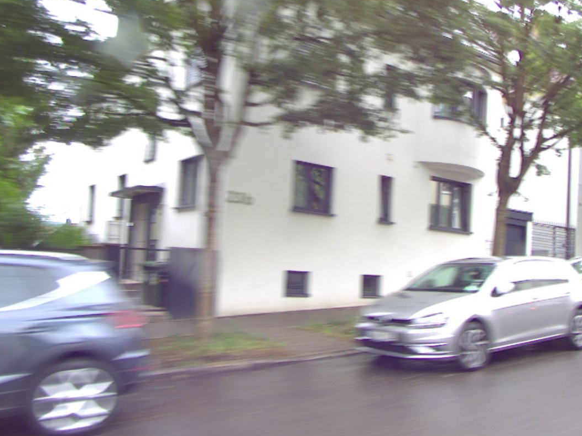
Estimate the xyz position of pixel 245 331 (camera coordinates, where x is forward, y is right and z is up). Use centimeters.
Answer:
(931, -79, -188)

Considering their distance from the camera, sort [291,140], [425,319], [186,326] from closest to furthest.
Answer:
[425,319], [186,326], [291,140]

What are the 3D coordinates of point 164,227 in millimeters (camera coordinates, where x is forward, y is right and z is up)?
(14565, -3399, -267)

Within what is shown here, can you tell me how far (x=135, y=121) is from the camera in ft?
33.5

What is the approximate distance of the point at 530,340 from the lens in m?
8.85

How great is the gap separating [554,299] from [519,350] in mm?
896

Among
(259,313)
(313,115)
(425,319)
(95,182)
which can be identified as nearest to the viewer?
(425,319)

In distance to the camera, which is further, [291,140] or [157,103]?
[291,140]

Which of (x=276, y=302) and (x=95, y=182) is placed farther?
(x=95, y=182)

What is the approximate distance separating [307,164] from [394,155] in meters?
2.88

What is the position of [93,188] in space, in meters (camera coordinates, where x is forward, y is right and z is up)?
(20.67, -7.55, 1.09)

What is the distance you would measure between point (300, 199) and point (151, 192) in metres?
4.26

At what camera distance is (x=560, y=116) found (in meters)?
12.5

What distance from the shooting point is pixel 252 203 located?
12.5 meters

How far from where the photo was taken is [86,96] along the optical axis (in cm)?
815

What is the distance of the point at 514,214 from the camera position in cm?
1875

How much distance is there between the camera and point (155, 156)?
15.5 m

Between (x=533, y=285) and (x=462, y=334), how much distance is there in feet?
5.94

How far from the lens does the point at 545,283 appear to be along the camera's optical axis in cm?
826

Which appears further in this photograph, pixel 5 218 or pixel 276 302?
pixel 276 302

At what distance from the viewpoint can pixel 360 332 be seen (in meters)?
7.43

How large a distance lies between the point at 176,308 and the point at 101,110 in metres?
4.18

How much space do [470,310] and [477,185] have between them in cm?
1088
